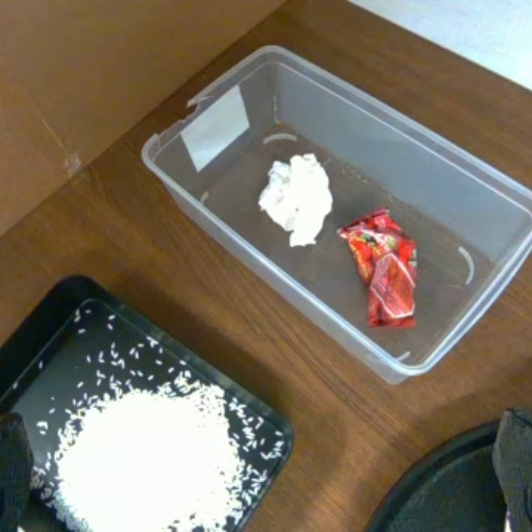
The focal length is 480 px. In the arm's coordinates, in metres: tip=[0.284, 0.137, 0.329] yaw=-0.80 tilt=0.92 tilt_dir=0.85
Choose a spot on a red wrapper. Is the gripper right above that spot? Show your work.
Red wrapper: at (382, 246)
Where the gripper would land: (310, 489)
Offset right in the image ≈ 0.075 m
Offset up in the image ≈ 0.208 m
Image right, in the arm's axes = (cos(yaw), sin(yaw)) = (cos(-0.80), sin(-0.80)) = (0.697, -0.717)
Image up, in the arm's axes = (-sin(yaw), cos(yaw)) = (0.717, 0.697)
Move = offset right · image right + offset up · image up = 0.075 · (0.697, -0.717) + 0.208 · (0.717, 0.697) = (0.201, 0.091) m
Target = tip + move = (0.284, 0.137) + (0.201, 0.091) = (0.485, 0.228) m
Length of the move = √(0.201² + 0.091²) = 0.221 m
Lined up (within 0.02 m)? 0.221 ≥ 0.02, so no
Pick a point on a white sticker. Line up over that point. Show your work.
White sticker: at (222, 124)
Where the gripper would land: (310, 489)
Offset right in the image ≈ -0.079 m
Offset up in the image ≈ 0.345 m
Image right, in the arm's axes = (cos(yaw), sin(yaw)) = (cos(-0.80), sin(-0.80)) = (0.697, -0.717)
Image up, in the arm's axes = (-sin(yaw), cos(yaw)) = (0.717, 0.697)
Move = offset right · image right + offset up · image up = -0.079 · (0.697, -0.717) + 0.345 · (0.717, 0.697) = (0.192, 0.297) m
Target = tip + move = (0.284, 0.137) + (0.192, 0.297) = (0.476, 0.434) m
Length of the move = √(0.192² + 0.297²) = 0.354 m
Already lined up (within 0.02 m)? 0.354 ≥ 0.02, so no
